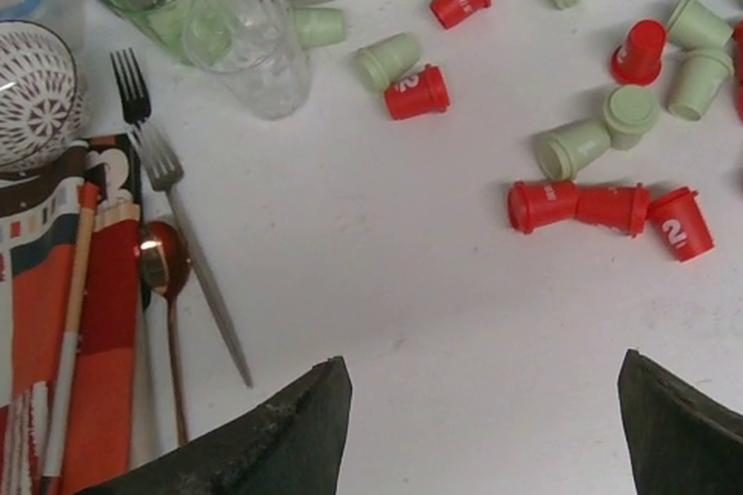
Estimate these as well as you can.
Q1. Tapping the cup on its left edge sends it which way, toward the centre or away from the centre of the image?
A) toward the centre B) away from the centre
A1. B

Q2. Imagine wiping the image blank with a sideways stroke beginning at the left border. Does the cup vanish ahead of the centre point?
A) yes B) no
A2. B

